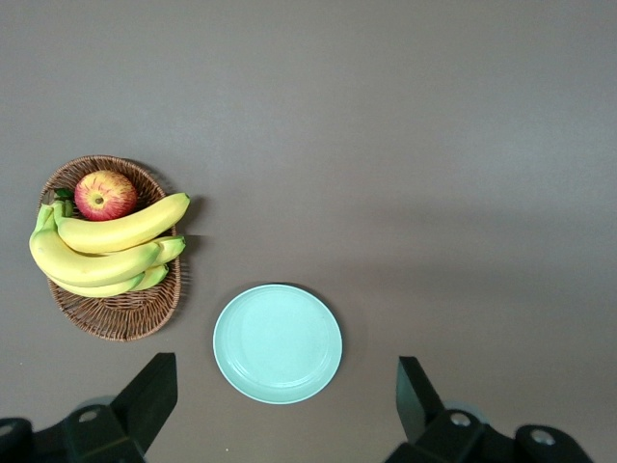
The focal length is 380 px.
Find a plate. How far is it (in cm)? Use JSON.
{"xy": [278, 341], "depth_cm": 59.3}
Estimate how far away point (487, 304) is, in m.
0.574
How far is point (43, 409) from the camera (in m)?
0.637
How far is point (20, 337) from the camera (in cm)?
61.2
